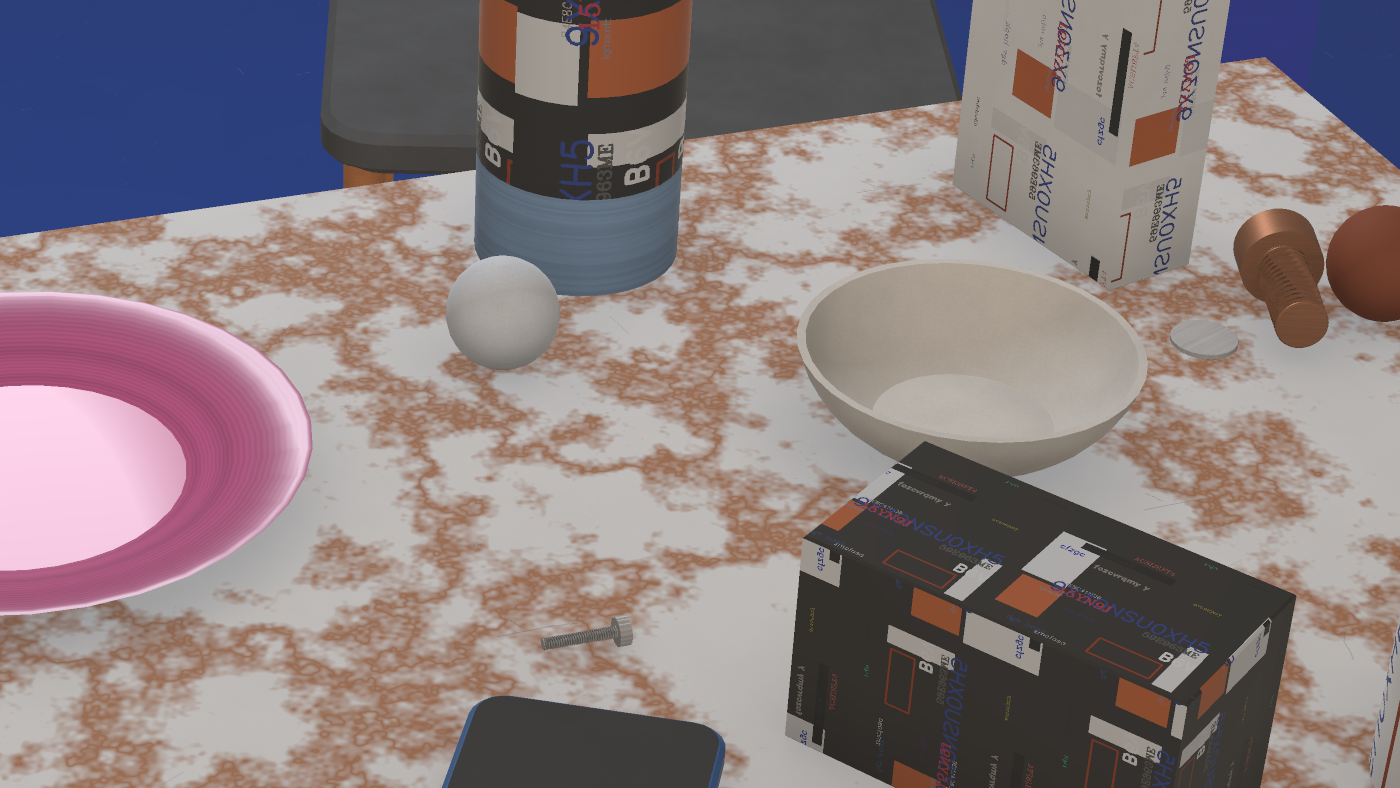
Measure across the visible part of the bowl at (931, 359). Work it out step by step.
True span ≈ 11.7 cm
Opposite edges: (797, 342), (1141, 387)
Span in the image = √((1141 - 797)² + (387 - 342)²) = 347 px
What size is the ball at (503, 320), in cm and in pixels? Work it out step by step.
True span ≈ 3.9 cm
Opposite edges: (503, 256), (503, 369)
Span in the image = 369 - 256 = 113 px
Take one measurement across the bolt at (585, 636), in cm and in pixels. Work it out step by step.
True span ≈ 2.8 cm
Opposite edges: (541, 644), (631, 629)
Span in the image = √((631 - 541)² + (644 - 629)²) = 91 px
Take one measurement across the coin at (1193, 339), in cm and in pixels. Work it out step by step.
True span ≈ 2.5 cm
Opposite edges: (1170, 339), (1237, 339)
Span in the image = 1237 - 1170 = 67 px
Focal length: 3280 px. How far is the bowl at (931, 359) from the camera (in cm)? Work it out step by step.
Distance from the camera = focal length · true span / span in the image = 3280 · 11.7 / 347 = 110.6 cm
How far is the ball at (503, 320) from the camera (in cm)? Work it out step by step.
Distance from the camera = focal length · true span / span in the image = 3280 · 3.9 / 113 = 113.2 cm
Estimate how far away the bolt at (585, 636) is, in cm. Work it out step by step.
Distance from the camera = focal length · true span / span in the image = 3280 · 2.8 / 91 = 100.9 cm
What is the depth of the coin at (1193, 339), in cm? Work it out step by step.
Distance from the camera = focal length · true span / span in the image = 3280 · 2.5 / 67 = 122.4 cm
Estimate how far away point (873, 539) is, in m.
0.945
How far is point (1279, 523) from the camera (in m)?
1.097
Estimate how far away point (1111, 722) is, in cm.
90.5
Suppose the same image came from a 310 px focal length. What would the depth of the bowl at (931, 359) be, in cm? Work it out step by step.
Distance from the camera = focal length · true span / span in the image = 310 · 11.7 / 347 = 10.5 cm
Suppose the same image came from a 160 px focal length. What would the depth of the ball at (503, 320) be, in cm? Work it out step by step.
Distance from the camera = focal length · true span / span in the image = 160 · 3.9 / 113 = 5.5 cm
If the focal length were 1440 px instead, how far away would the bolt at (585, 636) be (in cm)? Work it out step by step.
Distance from the camera = focal length · true span / span in the image = 1440 · 2.8 / 91 = 44.3 cm
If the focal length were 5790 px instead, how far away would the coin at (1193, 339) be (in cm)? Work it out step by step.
Distance from the camera = focal length · true span / span in the image = 5790 · 2.5 / 67 = 216.0 cm
